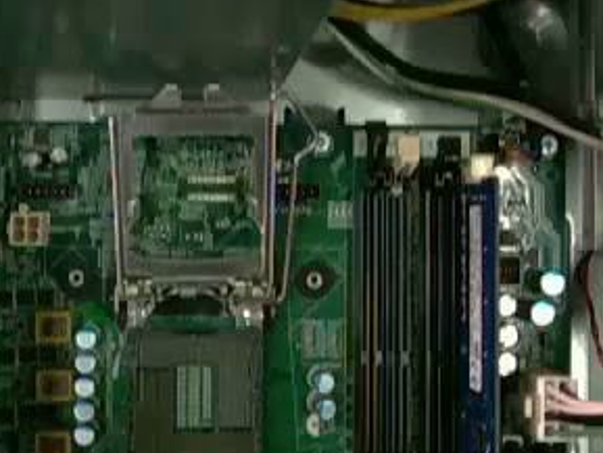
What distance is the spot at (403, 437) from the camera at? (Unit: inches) Close to 10.5 inches.
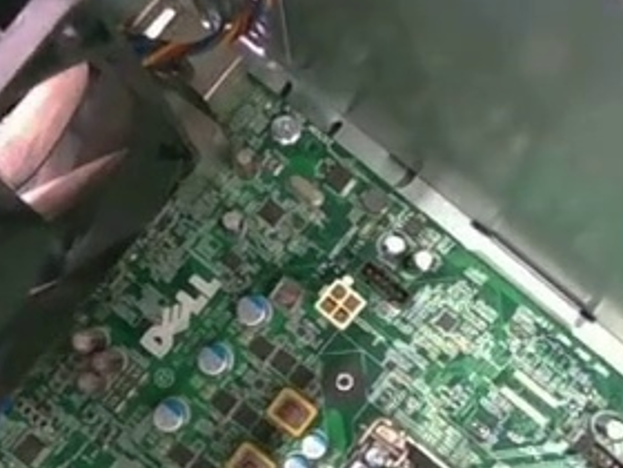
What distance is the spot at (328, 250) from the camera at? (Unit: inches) Close to 9.6 inches.
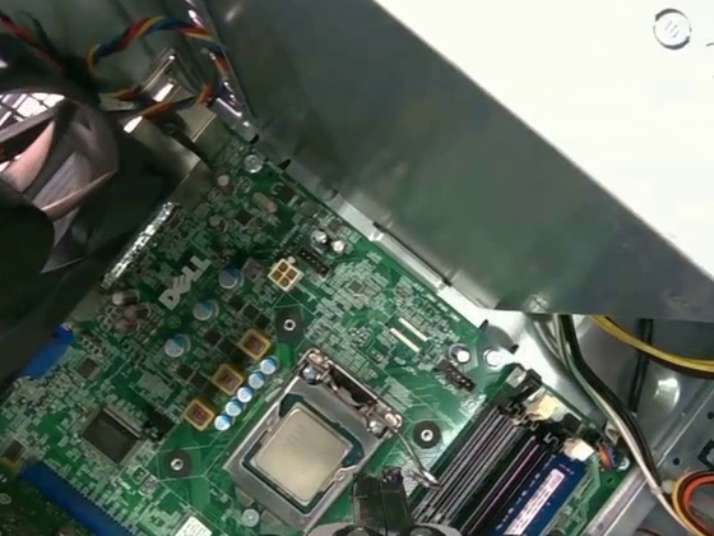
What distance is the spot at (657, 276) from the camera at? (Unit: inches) Close to 3.5 inches.
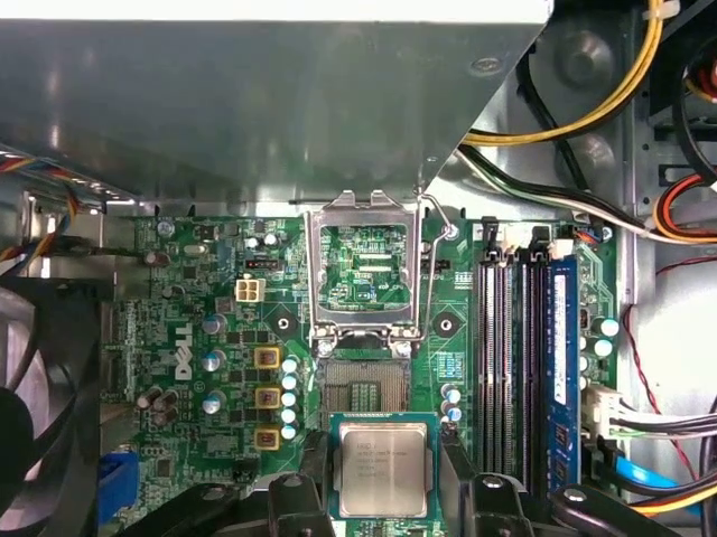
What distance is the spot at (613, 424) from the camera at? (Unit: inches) Close to 7.1 inches.
